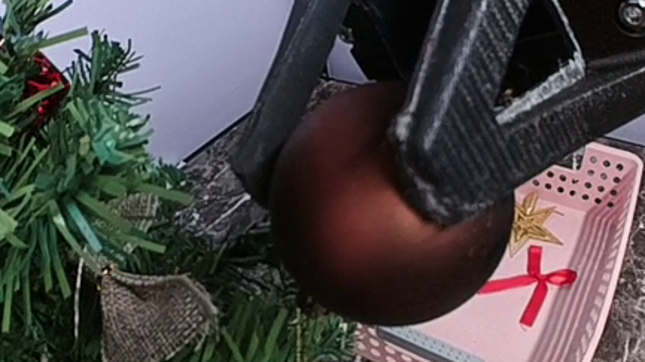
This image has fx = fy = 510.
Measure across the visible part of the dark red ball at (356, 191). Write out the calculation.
Actual span ≈ 4.3 cm
Edges: (294, 132), (467, 298)
Span in pixels = √((467 - 294)² + (298 - 132)²) = 240 px
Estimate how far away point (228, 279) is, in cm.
16.8
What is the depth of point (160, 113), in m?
0.704
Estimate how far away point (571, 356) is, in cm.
33.0
